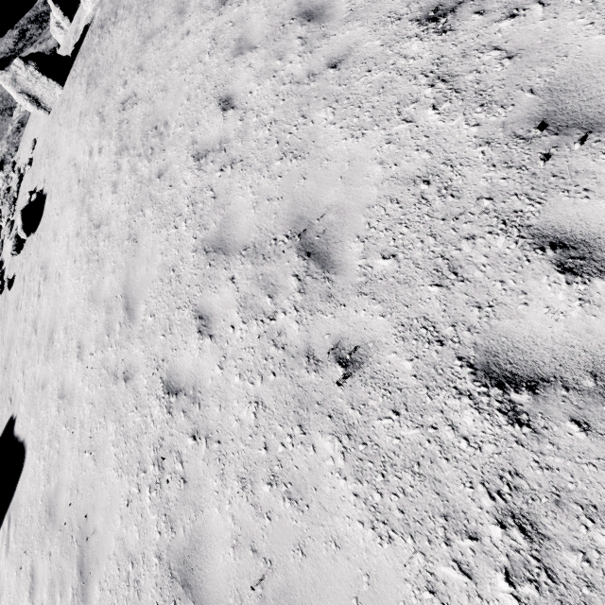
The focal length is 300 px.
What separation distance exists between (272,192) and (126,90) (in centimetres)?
858

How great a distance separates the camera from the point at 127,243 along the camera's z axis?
21.5ft

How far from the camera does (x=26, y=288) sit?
10781 mm

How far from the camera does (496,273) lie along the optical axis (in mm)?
2568

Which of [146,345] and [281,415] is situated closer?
[281,415]

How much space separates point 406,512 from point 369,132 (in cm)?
397

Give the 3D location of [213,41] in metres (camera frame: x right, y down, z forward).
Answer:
(-1.96, -5.73, 6.63)

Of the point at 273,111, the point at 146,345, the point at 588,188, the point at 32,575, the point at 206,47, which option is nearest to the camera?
the point at 588,188

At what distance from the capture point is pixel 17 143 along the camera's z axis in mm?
25141

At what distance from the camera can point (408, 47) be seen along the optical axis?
3.69 meters

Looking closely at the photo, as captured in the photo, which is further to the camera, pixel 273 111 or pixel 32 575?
pixel 32 575

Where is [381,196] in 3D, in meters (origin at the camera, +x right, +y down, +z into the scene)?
(0.88, -1.18, 3.36)

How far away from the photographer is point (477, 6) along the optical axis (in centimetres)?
333

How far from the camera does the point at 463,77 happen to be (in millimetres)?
3201

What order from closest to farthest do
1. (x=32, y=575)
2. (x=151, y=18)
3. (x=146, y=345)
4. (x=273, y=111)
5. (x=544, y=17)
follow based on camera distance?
(x=544, y=17) < (x=273, y=111) < (x=146, y=345) < (x=32, y=575) < (x=151, y=18)

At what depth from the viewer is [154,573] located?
373 centimetres

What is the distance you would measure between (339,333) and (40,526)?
722 cm

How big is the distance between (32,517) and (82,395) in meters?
2.70

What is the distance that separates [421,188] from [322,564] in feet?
12.2

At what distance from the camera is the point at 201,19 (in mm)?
7293

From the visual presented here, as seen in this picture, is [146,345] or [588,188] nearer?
[588,188]

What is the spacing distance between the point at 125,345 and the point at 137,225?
2.63 metres

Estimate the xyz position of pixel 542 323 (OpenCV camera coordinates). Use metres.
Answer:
(1.84, 0.16, 2.32)
